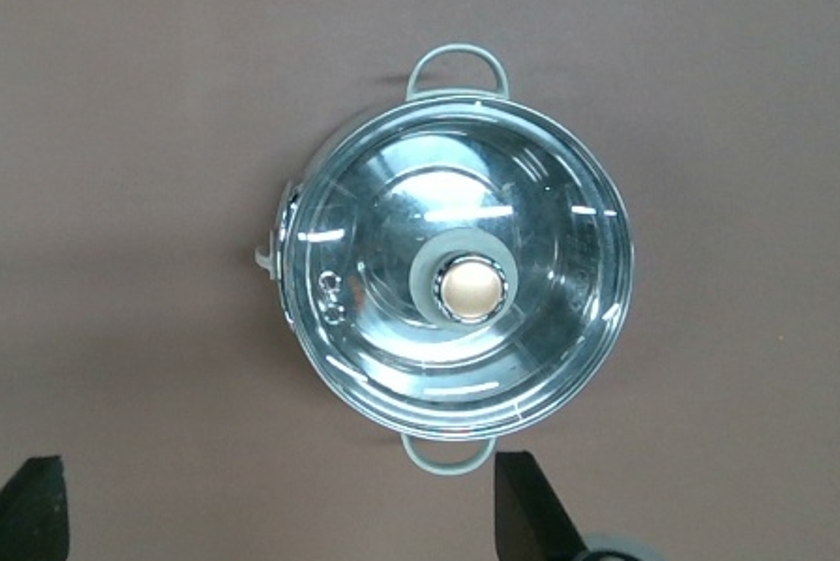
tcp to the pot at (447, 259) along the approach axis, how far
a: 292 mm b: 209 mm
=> a
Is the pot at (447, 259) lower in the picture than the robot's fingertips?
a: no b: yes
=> a
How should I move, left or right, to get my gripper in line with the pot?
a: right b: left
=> a
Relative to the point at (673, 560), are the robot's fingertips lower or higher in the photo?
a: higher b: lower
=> a
